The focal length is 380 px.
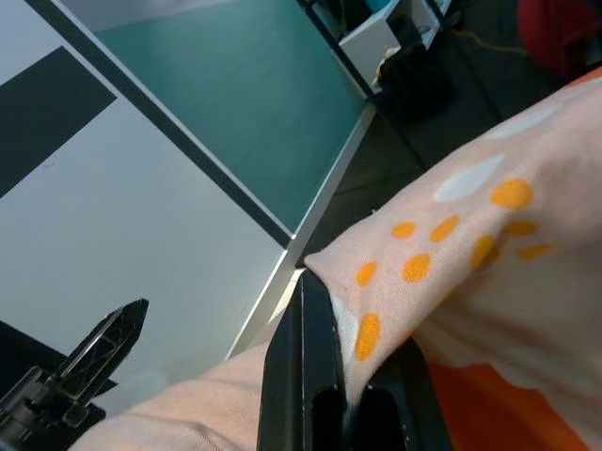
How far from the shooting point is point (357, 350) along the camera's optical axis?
0.067 meters

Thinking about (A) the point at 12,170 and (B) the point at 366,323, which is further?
(A) the point at 12,170

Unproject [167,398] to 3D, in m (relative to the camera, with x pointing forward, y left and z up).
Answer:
(0.114, 0.040, -0.054)

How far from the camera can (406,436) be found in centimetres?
6.3

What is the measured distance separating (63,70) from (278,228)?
37.67 inches

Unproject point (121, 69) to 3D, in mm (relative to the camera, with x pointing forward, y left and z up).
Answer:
(1308, 617, 515)

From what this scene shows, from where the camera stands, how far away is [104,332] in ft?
0.946

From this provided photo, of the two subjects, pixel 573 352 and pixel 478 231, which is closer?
pixel 478 231

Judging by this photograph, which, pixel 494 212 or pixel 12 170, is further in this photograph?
pixel 12 170

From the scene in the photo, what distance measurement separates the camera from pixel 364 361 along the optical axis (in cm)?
6.6

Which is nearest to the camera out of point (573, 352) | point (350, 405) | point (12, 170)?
point (350, 405)

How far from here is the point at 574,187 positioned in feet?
0.225

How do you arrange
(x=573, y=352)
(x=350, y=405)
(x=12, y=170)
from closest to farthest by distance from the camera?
1. (x=350, y=405)
2. (x=573, y=352)
3. (x=12, y=170)

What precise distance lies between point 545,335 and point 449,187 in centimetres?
4.4

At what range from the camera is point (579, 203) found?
69mm

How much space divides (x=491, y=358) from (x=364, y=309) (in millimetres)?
51

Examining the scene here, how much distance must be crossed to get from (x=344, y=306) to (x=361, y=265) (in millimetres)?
10

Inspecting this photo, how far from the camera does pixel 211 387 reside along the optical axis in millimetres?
111

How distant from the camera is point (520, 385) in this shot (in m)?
0.100

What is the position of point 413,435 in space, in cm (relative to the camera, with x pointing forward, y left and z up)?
(6.3, -1.9, -3.6)

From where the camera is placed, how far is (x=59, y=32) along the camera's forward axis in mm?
1186

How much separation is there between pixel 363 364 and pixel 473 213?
3.4 centimetres
